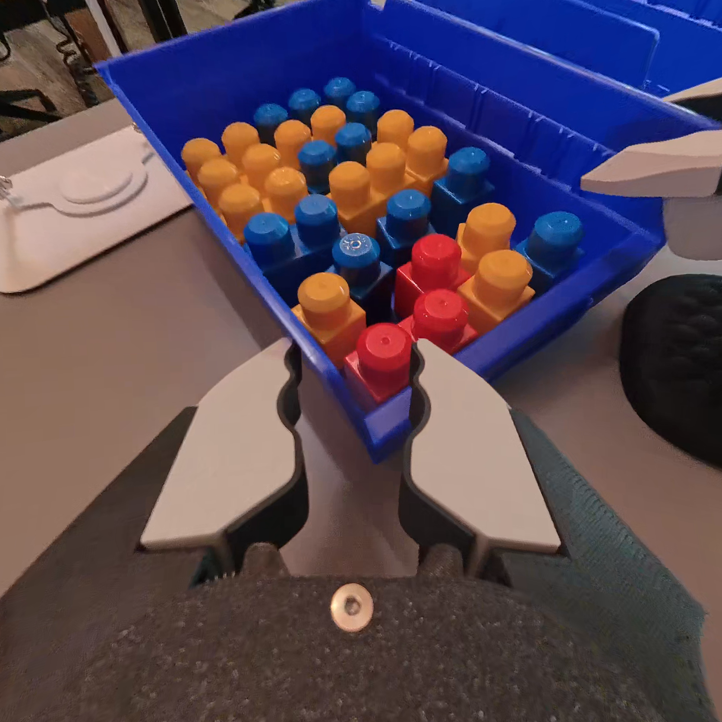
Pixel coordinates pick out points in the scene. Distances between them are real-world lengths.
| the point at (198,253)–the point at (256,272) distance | 7.0 inches |
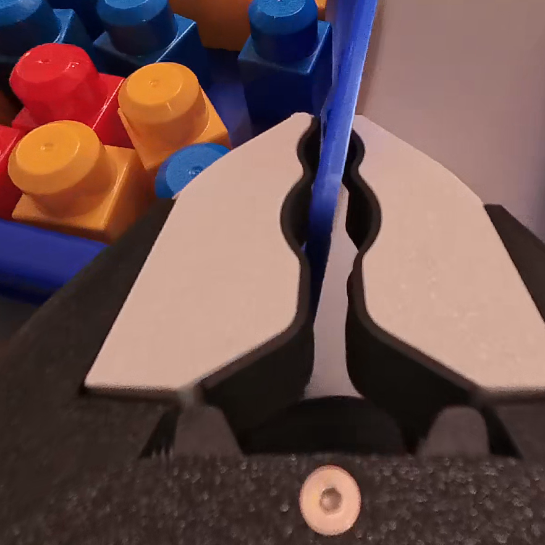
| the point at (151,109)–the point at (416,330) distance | 4.8 inches |
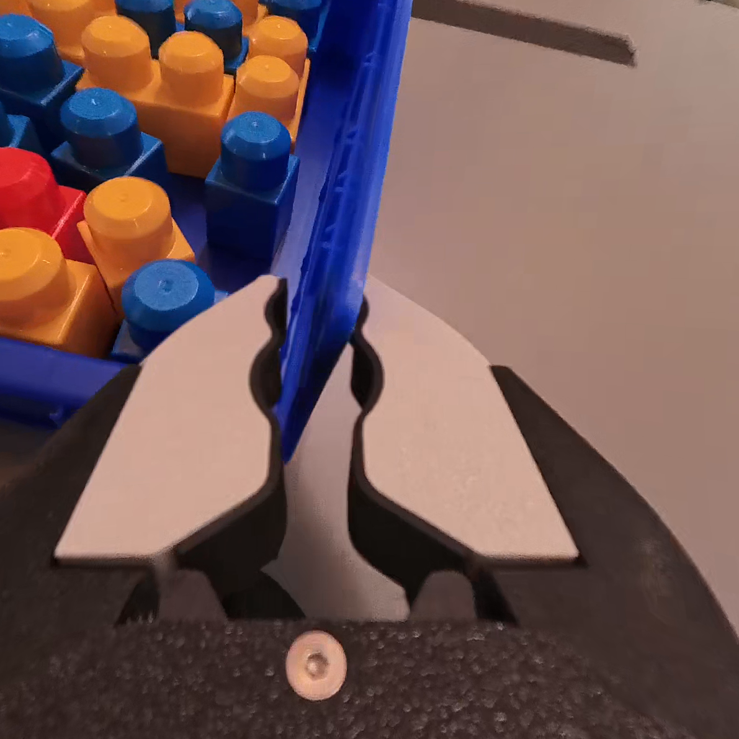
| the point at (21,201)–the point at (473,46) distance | 13.1 inches |
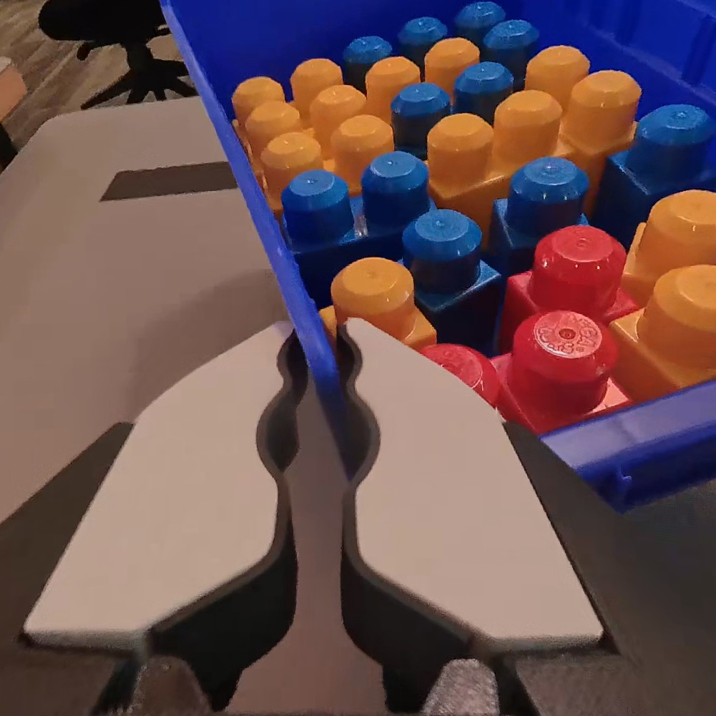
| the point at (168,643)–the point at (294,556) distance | 0.8 inches |
